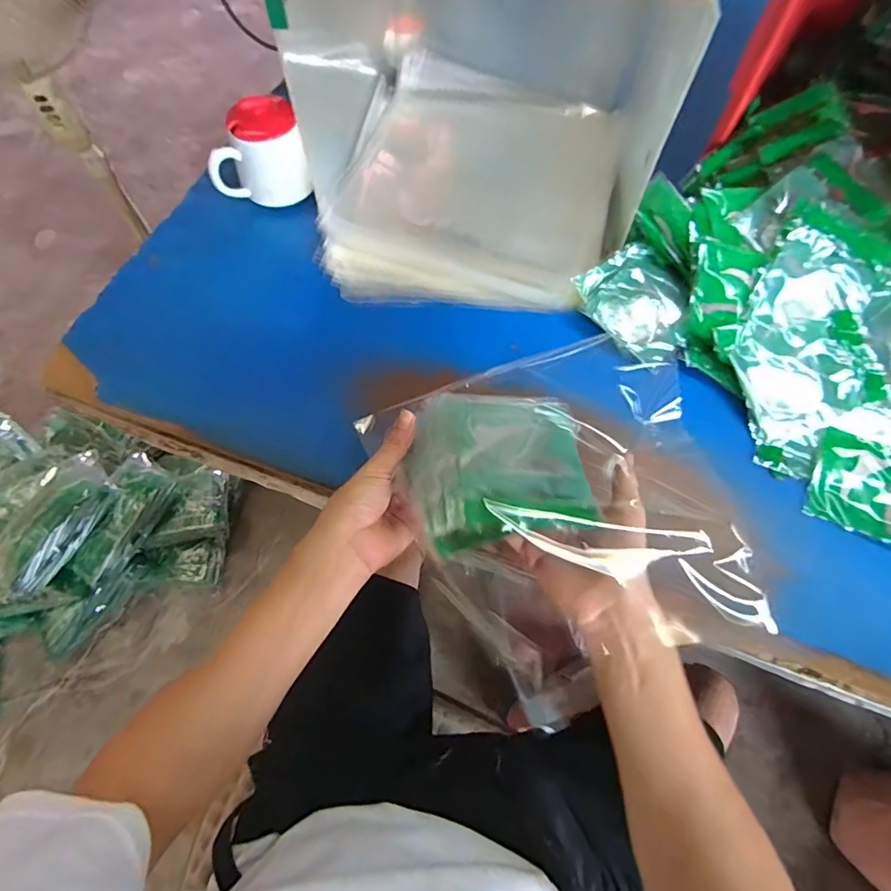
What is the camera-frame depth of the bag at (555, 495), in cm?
39.2
